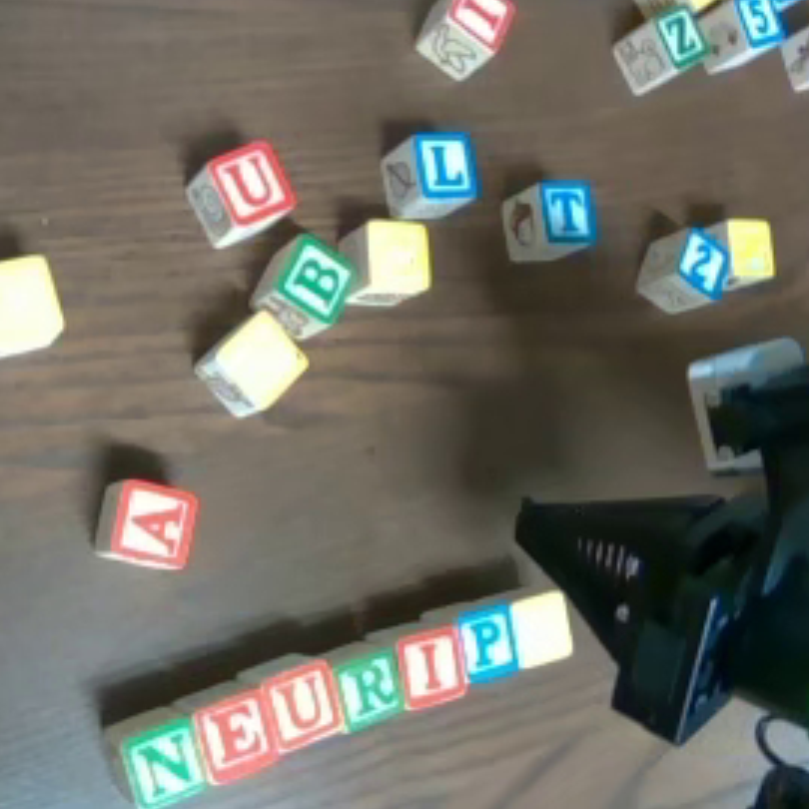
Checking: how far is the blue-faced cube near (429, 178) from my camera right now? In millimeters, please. approx. 436mm
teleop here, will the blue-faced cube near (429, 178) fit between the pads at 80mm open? yes
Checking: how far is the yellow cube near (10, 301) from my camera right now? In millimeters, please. approx. 365mm
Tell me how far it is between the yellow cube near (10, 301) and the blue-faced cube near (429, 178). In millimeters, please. approx. 196mm
